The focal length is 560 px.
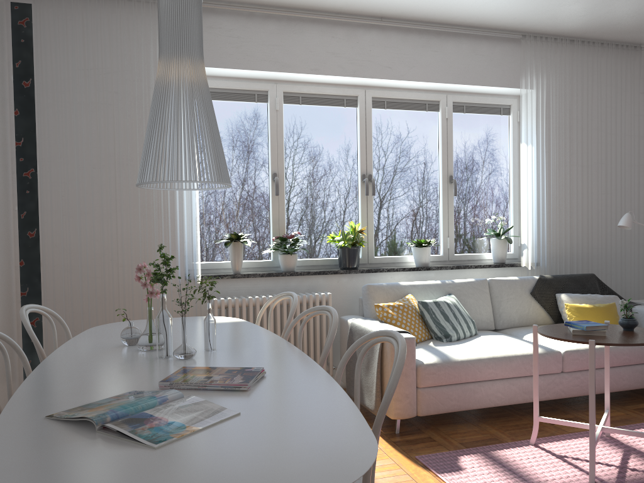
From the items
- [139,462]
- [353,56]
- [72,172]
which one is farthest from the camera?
[353,56]

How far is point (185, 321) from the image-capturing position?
6.60 feet

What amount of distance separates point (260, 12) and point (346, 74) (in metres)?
0.79

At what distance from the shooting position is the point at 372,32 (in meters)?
4.42

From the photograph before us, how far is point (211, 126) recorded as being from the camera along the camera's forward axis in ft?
5.56

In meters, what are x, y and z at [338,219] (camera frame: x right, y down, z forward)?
(0.14, -0.27, 4.64)

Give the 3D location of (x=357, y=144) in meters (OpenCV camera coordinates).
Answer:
(0.30, -0.90, 4.67)

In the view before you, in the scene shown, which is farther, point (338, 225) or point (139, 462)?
point (338, 225)

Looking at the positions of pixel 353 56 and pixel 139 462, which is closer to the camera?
pixel 139 462

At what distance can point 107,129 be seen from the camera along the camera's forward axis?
3.81 m

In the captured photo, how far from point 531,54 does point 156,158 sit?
13.1 feet

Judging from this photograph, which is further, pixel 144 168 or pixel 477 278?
pixel 477 278

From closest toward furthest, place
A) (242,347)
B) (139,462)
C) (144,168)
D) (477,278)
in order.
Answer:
(139,462) < (144,168) < (242,347) < (477,278)

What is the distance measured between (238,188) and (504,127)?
8.19 feet

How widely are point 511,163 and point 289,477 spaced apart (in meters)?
4.60

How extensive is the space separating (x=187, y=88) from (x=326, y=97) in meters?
3.04

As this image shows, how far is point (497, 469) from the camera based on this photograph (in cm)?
282

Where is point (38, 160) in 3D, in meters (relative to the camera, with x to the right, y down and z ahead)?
(-1.90, -0.61, 3.74)

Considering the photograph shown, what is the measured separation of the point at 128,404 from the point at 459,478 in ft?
6.28

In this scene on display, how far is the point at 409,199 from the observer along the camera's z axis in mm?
4823

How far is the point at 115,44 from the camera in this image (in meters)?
3.80

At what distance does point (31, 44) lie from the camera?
3.73 meters

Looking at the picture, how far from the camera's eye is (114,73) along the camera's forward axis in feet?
12.5
